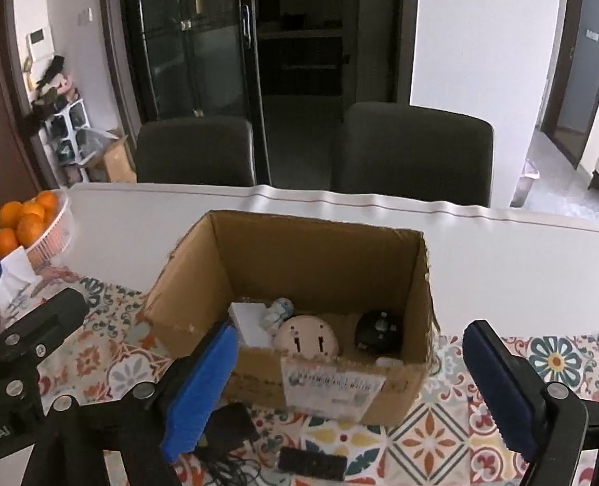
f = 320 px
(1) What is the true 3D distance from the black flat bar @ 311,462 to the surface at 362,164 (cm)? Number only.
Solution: 64.6
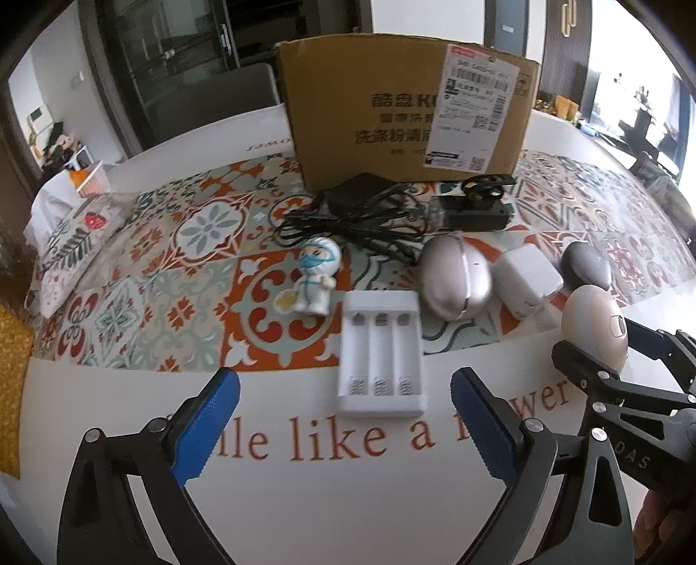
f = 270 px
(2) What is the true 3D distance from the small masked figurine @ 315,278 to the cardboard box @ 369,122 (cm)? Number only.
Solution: 14.3
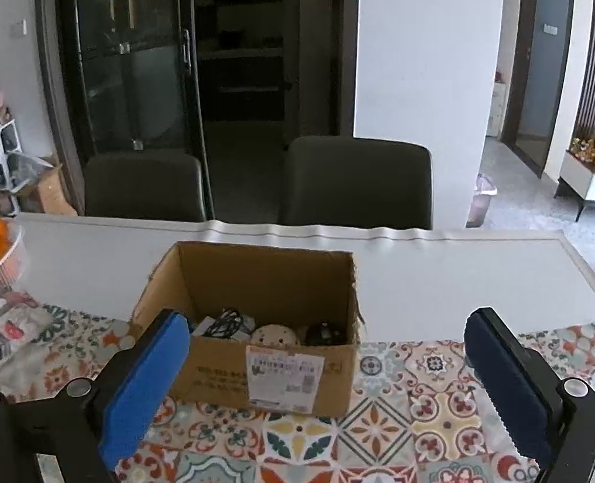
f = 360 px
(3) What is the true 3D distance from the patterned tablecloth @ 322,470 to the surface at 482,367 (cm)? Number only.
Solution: 34.6
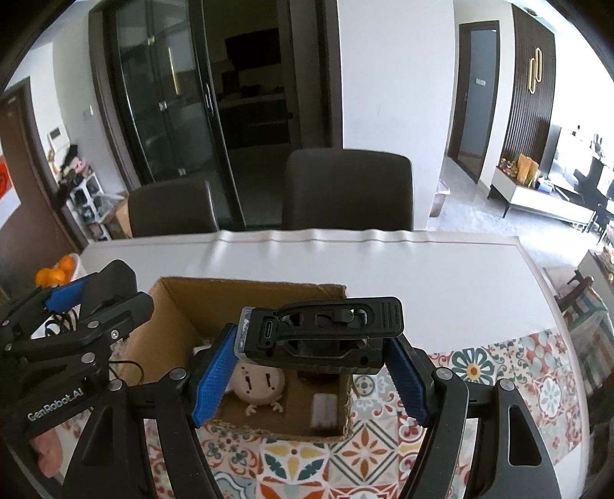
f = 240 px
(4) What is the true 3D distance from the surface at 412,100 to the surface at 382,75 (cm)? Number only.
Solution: 20.6
